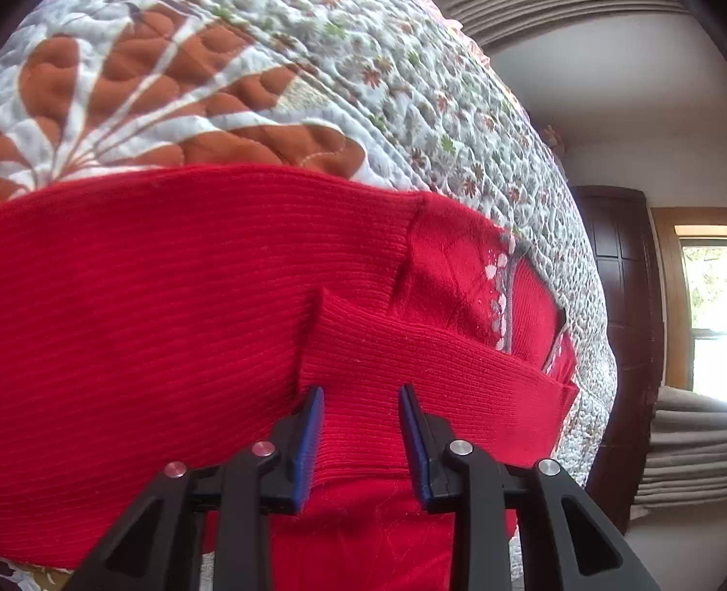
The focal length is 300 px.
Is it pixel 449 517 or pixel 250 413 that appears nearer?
pixel 250 413

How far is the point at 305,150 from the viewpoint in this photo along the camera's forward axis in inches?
4.39

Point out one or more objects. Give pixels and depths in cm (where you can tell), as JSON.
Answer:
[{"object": "dark wooden door", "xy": [618, 277]}, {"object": "window", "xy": [715, 320]}, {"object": "ribbed cuff", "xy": [409, 369], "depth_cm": 14.7}]

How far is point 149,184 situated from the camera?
0.068 metres

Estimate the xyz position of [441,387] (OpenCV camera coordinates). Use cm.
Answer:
(4.5, 5.3, 16.2)

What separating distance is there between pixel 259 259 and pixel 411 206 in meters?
0.082

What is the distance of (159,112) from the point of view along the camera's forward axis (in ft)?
0.230

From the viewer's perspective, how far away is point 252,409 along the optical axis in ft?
0.313

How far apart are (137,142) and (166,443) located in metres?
0.100

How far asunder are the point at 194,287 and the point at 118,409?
47mm

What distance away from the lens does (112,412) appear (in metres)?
0.060

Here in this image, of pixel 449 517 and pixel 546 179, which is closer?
pixel 449 517

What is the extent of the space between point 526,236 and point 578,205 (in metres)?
1.563

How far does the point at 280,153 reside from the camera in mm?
104

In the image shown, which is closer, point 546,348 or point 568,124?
point 546,348

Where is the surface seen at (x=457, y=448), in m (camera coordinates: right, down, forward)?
(0.027, 0.042, 0.072)

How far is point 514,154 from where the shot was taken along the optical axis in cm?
21.2

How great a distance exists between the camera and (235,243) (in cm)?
9.0
